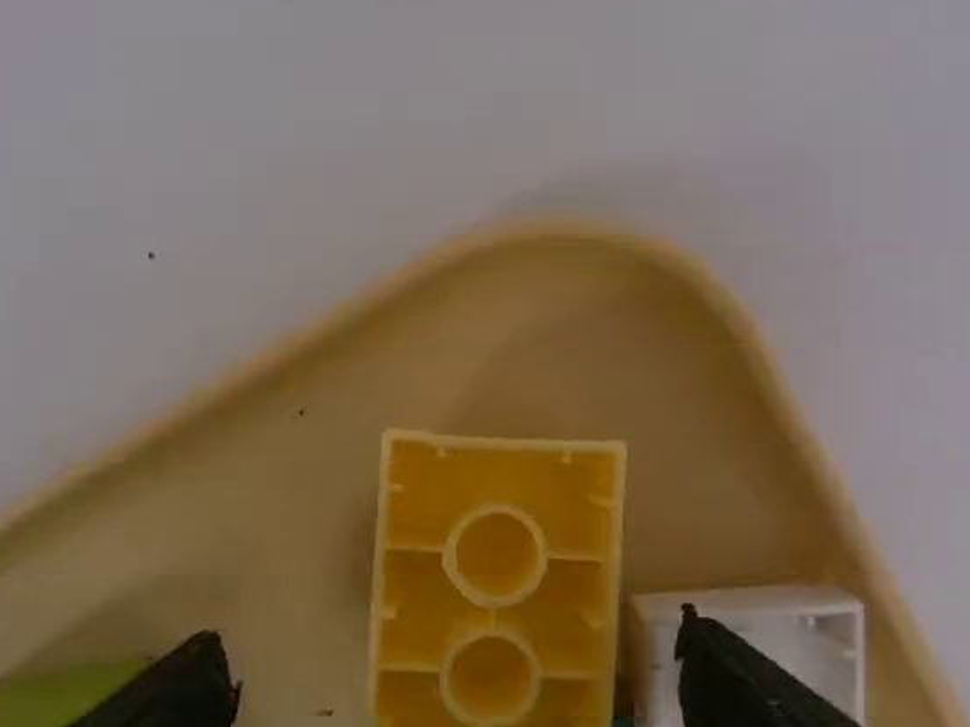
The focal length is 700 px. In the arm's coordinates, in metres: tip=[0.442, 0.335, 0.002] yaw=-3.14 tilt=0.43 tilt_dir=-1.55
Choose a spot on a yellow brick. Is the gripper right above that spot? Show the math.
Yellow brick: pixel (495, 575)
Spot straight below the gripper: (455, 662)
Error right in the image ≈ 0.005 m
Error up in the image ≈ 0.012 m
Image right, in the arm's axes = (cos(yaw), sin(yaw)) = (cos(-3.14), sin(-3.14)) = (-1.000, -0.002)
Image up, in the arm's axes = (-sin(yaw), cos(yaw)) = (0.002, -1.000)
Move = error right × image right + error up × image up = 0.005 × (-1.000, -0.002) + 0.012 × (0.002, -1.000) = (-0.005, -0.012) m
Target = tip + move = (0.442, 0.335) + (-0.005, -0.012) = (0.437, 0.323) m
Distance to move = √((-0.005)² + (-0.012)²) = 0.013 m
Lined up (within 0.02 m)? 0.013 < 0.02, so yes
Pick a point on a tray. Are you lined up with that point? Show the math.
Tray: pixel (756, 378)
Spot straight below the gripper: (455, 662)
Error right in the image ≈ 0.049 m
Error up in the image ≈ 0.039 m
Image right, in the arm's axes = (cos(yaw), sin(yaw)) = (cos(-3.14), sin(-3.14)) = (-1.000, -0.002)
Image up, in the arm's axes = (-sin(yaw), cos(yaw)) = (0.002, -1.000)
Move = error right × image right + error up × image up = 0.049 × (-1.000, -0.002) + 0.039 × (0.002, -1.000) = (-0.049, -0.039) m
Target = tip + move = (0.442, 0.335) + (-0.049, -0.039) = (0.393, 0.296) m
Distance to move = √((-0.049)² + (-0.039)²) = 0.063 m
Lined up (within 0.02 m)? 0.063 ≥ 0.02, so no
